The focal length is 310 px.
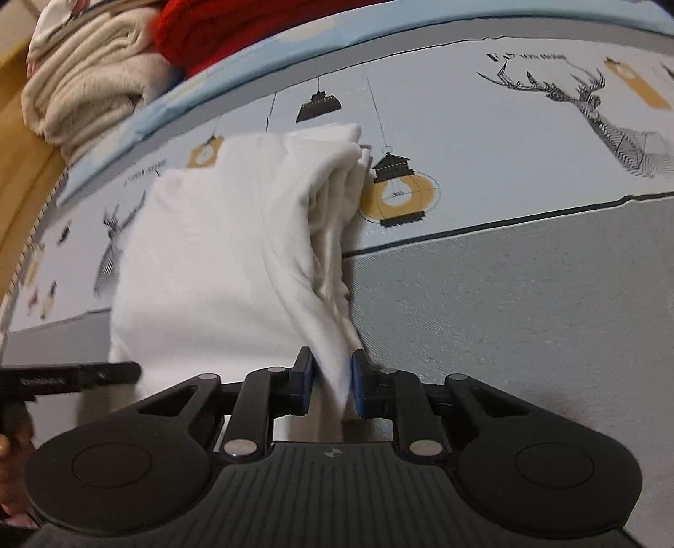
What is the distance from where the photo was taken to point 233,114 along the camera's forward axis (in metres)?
0.41

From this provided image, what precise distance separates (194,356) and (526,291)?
210 millimetres

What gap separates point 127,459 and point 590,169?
313 mm

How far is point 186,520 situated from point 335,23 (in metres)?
0.66

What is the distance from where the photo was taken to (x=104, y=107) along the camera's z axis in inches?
23.74

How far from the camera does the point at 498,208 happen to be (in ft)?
0.66

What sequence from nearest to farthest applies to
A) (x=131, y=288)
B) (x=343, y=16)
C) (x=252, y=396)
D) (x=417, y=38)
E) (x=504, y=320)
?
(x=252, y=396), (x=504, y=320), (x=131, y=288), (x=417, y=38), (x=343, y=16)

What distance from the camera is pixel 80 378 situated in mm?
163

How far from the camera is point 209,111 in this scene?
1.500ft

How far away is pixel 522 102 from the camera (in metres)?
0.24

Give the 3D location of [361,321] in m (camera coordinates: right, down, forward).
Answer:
(0.017, 0.025, 0.201)

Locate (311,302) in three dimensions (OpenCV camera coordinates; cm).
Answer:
(-1.1, 0.9, 14.7)

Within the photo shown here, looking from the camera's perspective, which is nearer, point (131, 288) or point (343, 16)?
point (131, 288)

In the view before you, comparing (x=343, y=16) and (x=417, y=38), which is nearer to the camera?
(x=417, y=38)

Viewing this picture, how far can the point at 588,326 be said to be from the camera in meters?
0.14

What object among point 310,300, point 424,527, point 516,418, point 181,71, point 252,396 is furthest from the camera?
point 181,71

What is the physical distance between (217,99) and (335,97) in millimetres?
275

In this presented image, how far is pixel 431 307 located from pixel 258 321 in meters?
0.10

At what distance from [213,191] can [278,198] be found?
0.07 m

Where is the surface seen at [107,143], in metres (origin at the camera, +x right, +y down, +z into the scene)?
(-0.610, -0.372, 0.620)

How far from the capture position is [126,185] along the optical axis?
0.45m

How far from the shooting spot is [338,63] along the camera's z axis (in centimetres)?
38.4

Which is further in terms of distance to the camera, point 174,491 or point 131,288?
point 131,288
